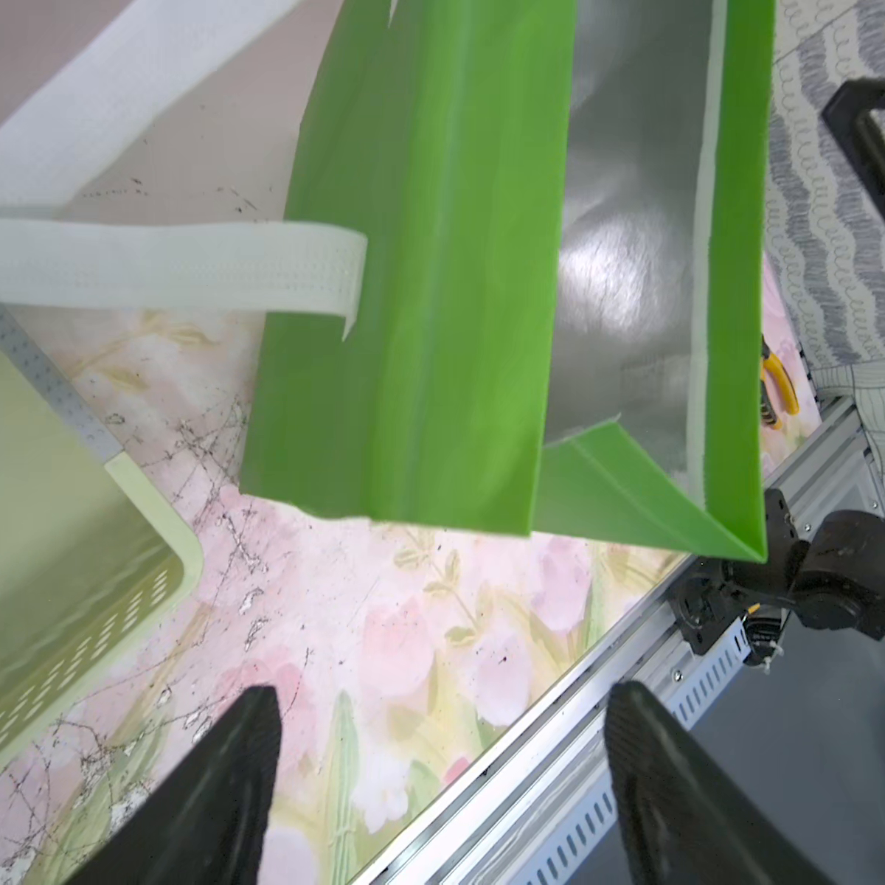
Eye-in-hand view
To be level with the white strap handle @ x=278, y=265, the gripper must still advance 8.7 cm.
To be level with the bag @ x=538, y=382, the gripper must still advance 3.4 cm.
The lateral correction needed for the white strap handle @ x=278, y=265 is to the left.
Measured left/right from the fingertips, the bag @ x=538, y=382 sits 1.9 cm to the right.
